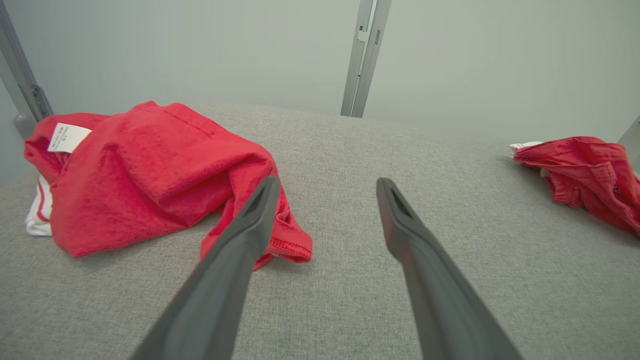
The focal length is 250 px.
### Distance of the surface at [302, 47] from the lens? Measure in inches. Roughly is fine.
around 27 inches

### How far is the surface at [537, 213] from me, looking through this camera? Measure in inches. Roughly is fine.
around 11 inches

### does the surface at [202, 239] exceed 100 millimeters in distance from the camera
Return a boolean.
true

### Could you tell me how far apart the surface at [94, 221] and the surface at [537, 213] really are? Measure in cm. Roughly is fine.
around 44 centimeters

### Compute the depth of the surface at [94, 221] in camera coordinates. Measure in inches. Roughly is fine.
around 7 inches

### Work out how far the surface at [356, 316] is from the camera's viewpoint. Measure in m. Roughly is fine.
around 0.18 meters

